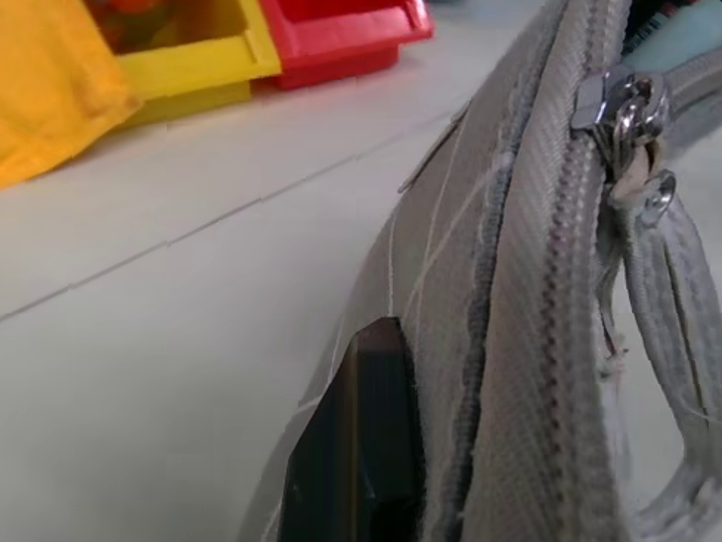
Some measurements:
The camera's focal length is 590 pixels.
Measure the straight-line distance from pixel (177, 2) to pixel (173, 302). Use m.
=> ~0.221 meters
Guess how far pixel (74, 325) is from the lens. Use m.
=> The depth is 0.216 meters.
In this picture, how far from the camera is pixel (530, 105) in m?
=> Looks like 0.078 meters.
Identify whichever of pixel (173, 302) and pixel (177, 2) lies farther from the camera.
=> Pixel (177, 2) is farther.
